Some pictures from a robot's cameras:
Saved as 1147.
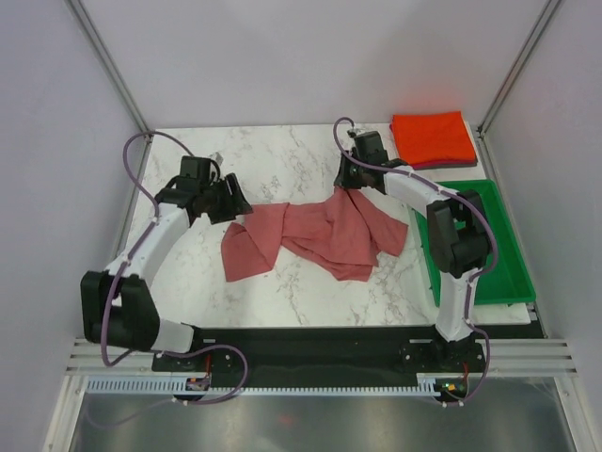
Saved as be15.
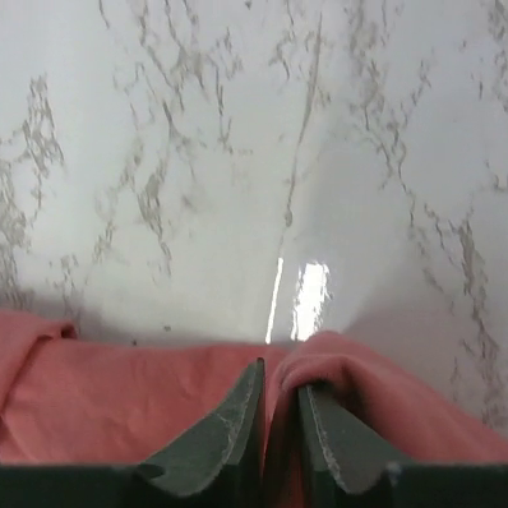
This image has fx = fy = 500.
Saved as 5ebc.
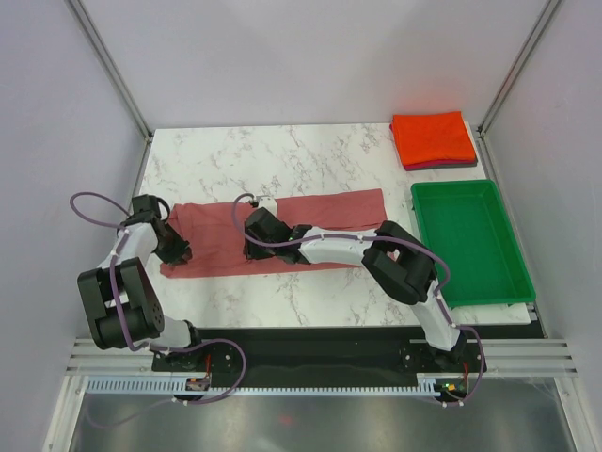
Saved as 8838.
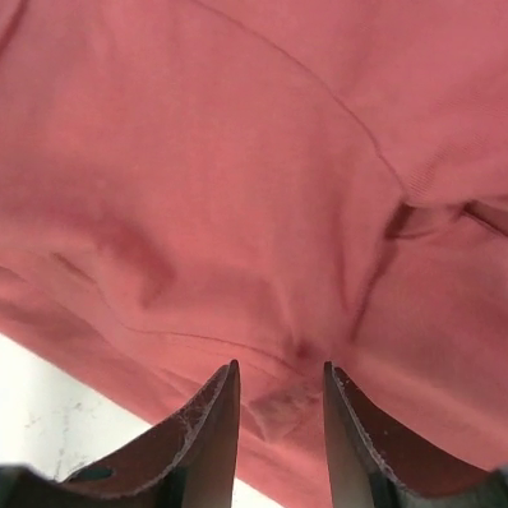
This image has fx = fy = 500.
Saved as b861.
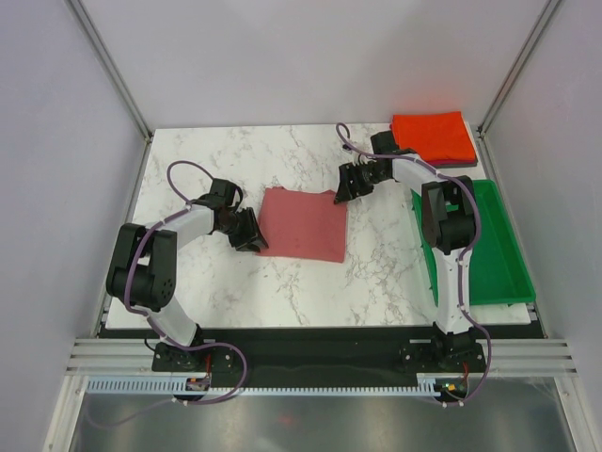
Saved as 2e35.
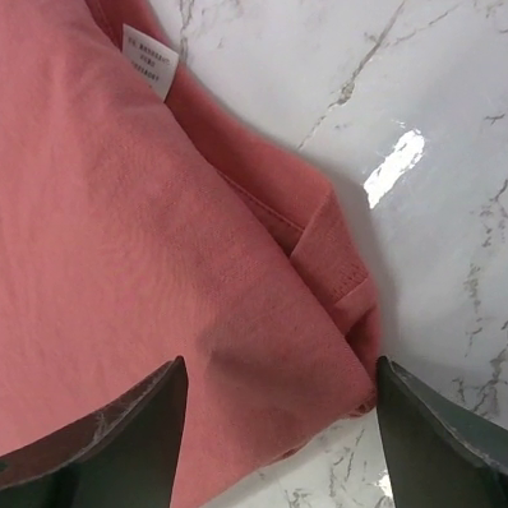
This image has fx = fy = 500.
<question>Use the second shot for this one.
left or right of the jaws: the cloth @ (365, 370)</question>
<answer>right</answer>
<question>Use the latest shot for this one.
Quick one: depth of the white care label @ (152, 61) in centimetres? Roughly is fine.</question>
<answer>about 18 cm</answer>
